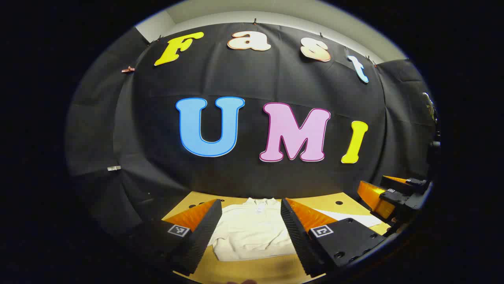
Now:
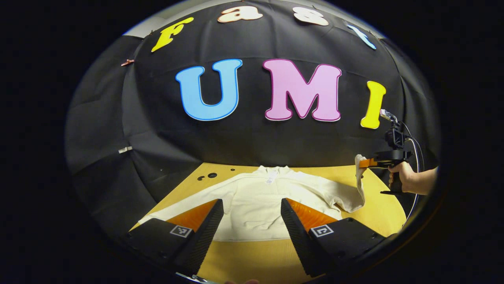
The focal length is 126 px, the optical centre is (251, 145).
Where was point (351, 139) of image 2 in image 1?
[331, 173]
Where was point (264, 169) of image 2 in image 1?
[253, 201]
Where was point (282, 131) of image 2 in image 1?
[273, 170]
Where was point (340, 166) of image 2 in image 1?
[320, 196]
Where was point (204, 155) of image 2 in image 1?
[194, 184]
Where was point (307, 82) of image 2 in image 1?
[299, 127]
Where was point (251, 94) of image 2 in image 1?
[248, 135]
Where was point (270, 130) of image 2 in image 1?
[262, 169]
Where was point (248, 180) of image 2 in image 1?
[239, 211]
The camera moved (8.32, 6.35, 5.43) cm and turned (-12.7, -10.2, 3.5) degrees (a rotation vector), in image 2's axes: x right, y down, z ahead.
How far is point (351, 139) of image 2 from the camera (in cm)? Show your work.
In image 1: (331, 173)
Lens distortion: too large to triangulate
Estimated depth ≈ 51.4 cm
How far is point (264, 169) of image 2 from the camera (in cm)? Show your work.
In image 1: (253, 201)
Lens distortion: too large to triangulate
Estimated depth ≈ 69.8 cm
